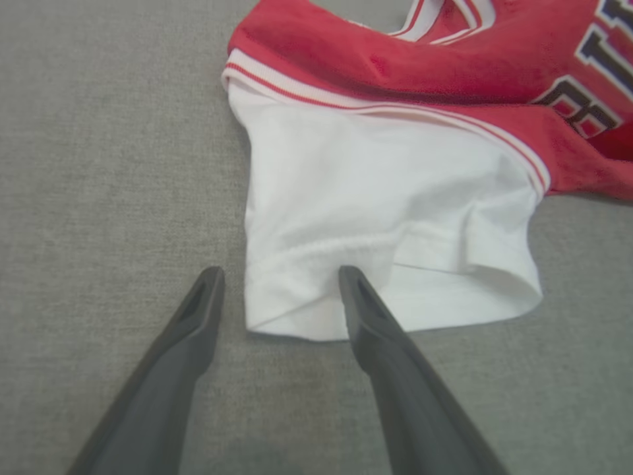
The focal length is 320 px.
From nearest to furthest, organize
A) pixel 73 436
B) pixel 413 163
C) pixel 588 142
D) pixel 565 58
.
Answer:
pixel 73 436 < pixel 413 163 < pixel 565 58 < pixel 588 142

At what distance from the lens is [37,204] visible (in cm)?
9.9

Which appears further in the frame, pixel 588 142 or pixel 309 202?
pixel 588 142

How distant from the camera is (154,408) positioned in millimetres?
59

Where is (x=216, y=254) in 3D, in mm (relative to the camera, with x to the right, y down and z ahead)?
(-35, 6, 109)

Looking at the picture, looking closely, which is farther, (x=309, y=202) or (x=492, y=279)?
(x=492, y=279)

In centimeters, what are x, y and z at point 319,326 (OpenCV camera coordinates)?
(0.1, 2.9, 10.5)

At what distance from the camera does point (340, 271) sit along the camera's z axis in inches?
4.04

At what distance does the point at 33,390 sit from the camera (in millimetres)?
76

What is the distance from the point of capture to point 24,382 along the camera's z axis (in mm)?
76

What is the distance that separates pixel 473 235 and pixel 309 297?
0.234ft

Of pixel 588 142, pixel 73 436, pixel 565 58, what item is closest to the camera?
pixel 73 436

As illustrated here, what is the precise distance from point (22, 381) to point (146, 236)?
0.053 metres

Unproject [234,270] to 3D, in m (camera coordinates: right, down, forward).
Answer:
(-0.028, 0.011, 0.109)

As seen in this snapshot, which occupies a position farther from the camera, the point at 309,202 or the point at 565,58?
the point at 565,58

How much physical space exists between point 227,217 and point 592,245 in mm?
182

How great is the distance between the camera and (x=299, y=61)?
0.502 ft

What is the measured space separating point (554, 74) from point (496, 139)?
0.044 m

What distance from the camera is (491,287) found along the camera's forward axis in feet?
0.430

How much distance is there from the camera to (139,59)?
0.496 feet

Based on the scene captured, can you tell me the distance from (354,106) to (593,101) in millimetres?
112

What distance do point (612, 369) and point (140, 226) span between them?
19.9 cm

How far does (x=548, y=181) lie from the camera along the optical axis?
156 mm
